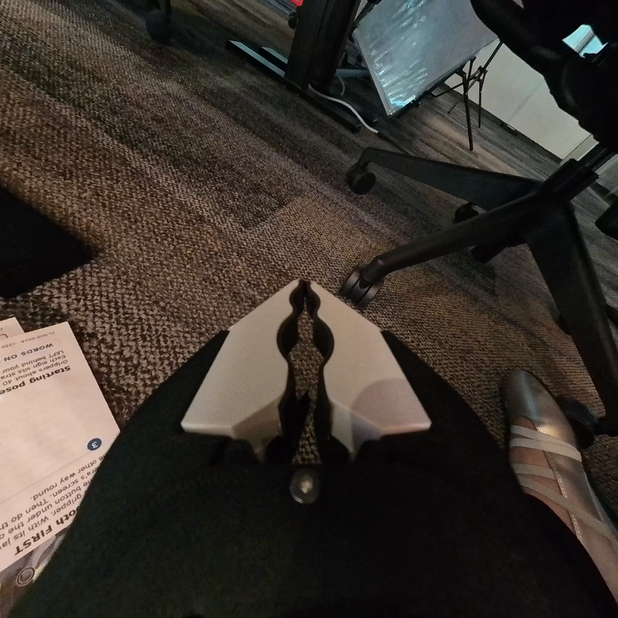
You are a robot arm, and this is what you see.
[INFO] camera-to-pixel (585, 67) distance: 12.7 inches
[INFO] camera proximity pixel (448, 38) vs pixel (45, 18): pixel (45, 18)
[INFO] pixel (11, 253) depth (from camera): 9.4 inches
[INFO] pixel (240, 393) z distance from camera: 2.9 inches
